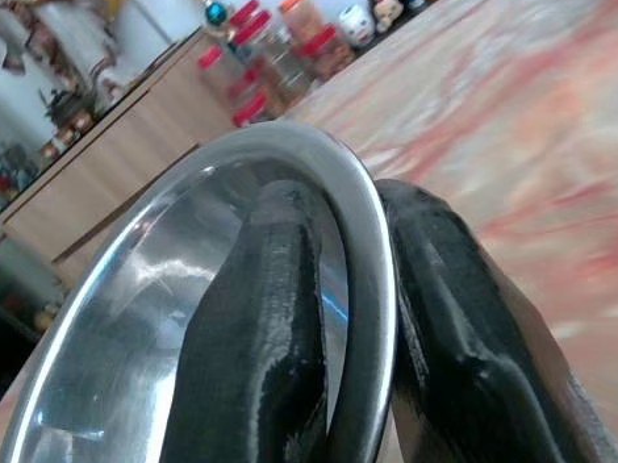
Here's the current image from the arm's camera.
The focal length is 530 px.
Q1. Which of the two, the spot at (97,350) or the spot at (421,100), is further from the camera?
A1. The spot at (421,100).

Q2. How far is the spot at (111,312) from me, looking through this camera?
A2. About 16.4 centimetres.

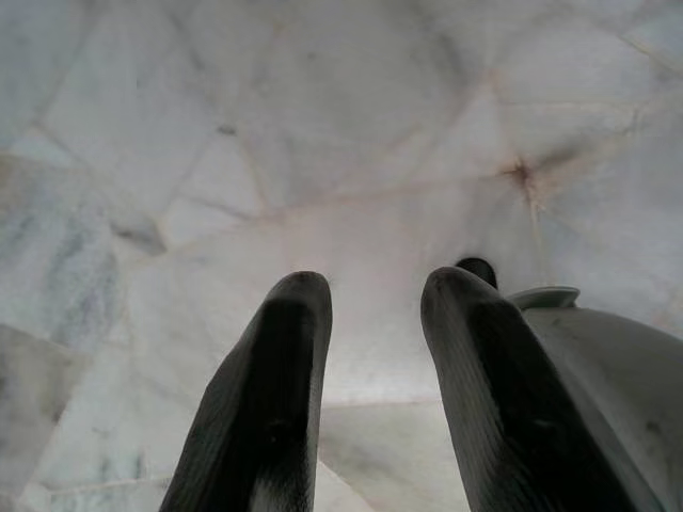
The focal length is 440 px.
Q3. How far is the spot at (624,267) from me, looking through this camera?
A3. About 61.4 centimetres.

